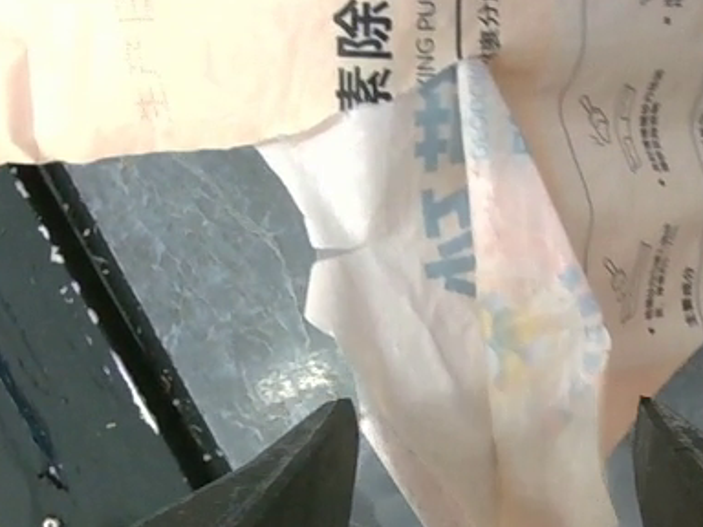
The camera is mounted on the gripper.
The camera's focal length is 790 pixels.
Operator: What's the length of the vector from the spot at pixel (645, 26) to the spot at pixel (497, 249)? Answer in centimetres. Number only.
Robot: 7.3
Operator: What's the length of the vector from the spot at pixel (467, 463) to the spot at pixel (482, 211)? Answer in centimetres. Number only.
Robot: 5.6
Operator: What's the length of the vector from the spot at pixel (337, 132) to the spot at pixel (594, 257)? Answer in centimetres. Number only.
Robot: 6.9
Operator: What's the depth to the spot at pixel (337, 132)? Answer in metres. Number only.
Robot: 0.175
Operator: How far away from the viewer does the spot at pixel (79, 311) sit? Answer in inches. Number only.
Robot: 15.9
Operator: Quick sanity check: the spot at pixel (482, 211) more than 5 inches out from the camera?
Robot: Yes.
